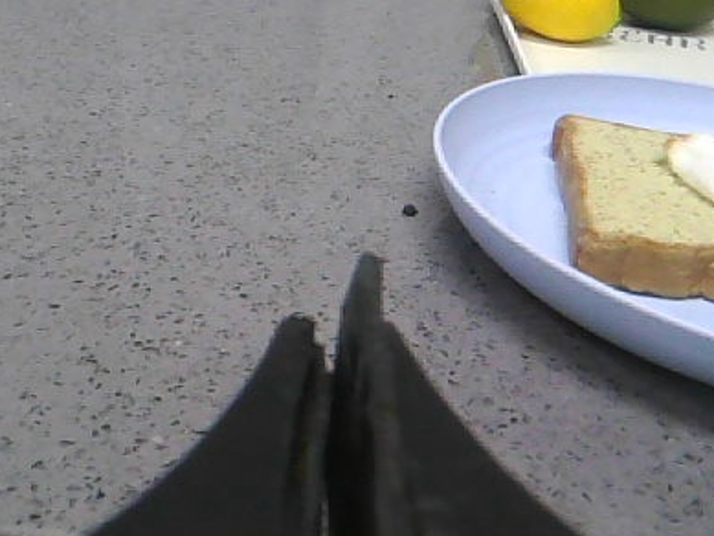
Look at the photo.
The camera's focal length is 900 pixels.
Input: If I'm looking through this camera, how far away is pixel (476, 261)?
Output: It's 31 cm away.
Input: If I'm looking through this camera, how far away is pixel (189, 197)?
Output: It's 32 cm away.
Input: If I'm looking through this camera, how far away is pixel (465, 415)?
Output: It's 25 cm away.
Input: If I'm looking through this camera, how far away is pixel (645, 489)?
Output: It's 22 cm away.
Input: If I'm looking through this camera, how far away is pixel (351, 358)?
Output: It's 11 cm away.
